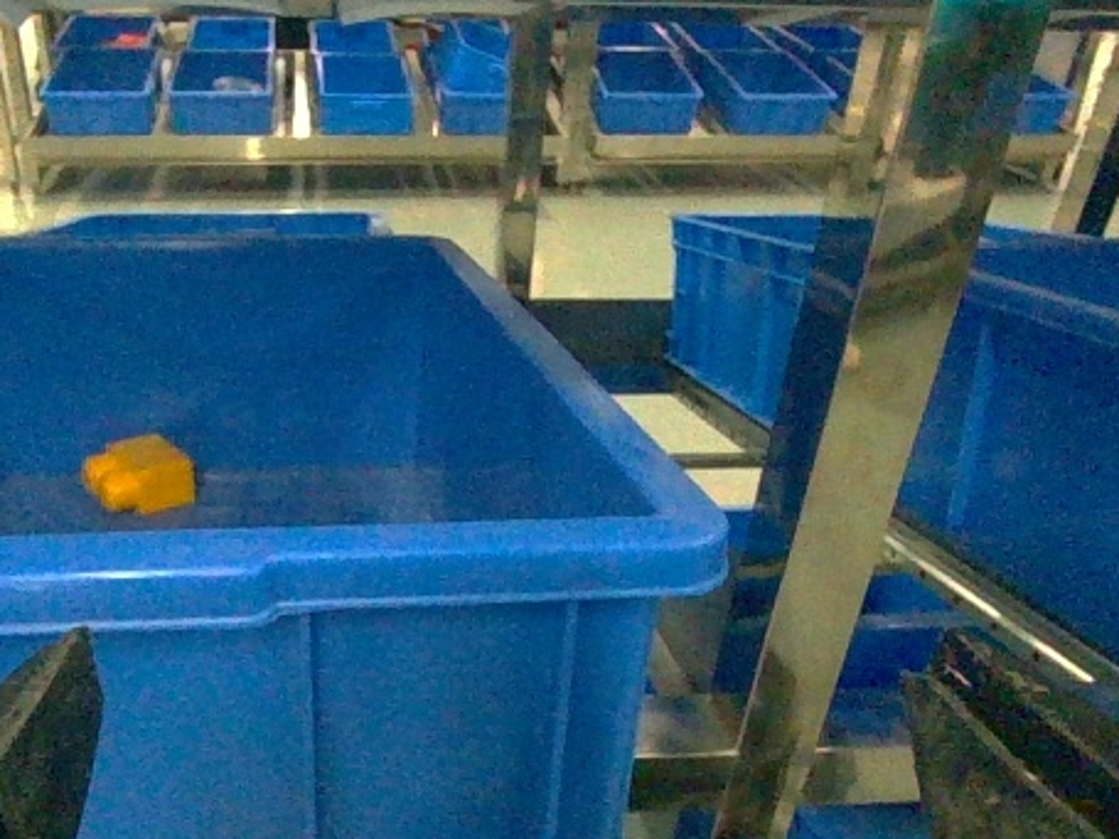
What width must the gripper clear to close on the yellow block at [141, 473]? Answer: 6.8 cm.
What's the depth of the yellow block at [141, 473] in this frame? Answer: 63.3 cm.
